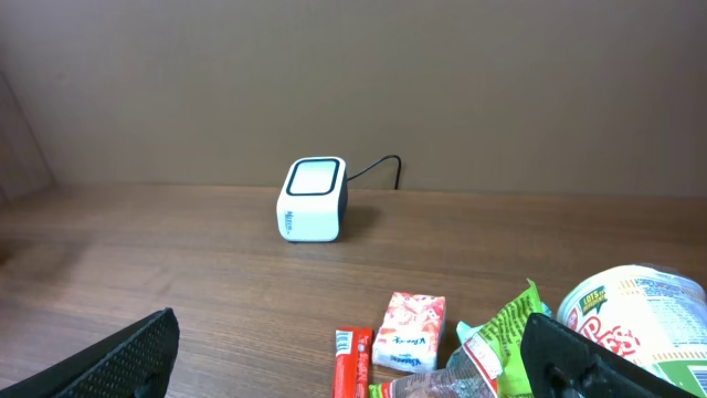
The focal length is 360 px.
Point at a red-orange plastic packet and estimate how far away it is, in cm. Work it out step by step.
Location: (355, 337)
Opposite edges: (336, 361), (369, 363)
Size in pixels = √((369 − 336)² + (363 − 361)²) = 33 px
Physical size ≈ 2.8 cm
Distance from the camera = focal length × physical size ÷ size in pixels = 360 × 2.8 ÷ 33 = 30.5 cm
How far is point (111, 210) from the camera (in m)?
0.69
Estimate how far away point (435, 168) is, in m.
0.61
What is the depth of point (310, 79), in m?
0.60
